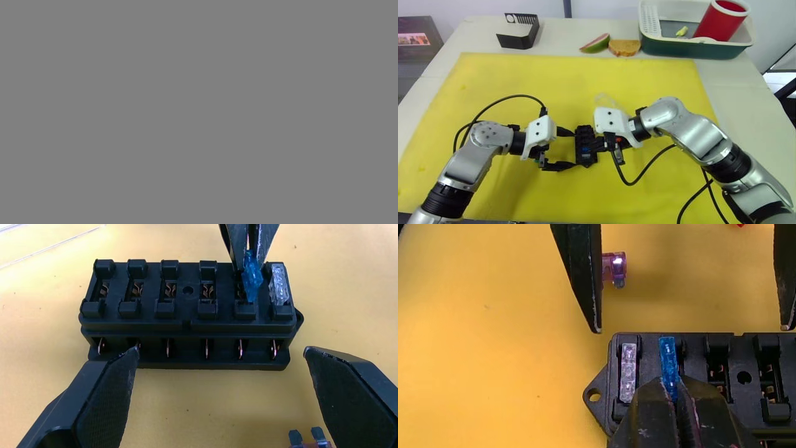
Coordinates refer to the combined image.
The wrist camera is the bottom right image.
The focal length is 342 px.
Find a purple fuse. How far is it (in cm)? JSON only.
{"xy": [613, 267], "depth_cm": 15.2}
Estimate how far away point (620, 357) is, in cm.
11.5
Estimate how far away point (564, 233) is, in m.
0.117
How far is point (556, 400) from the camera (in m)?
0.134
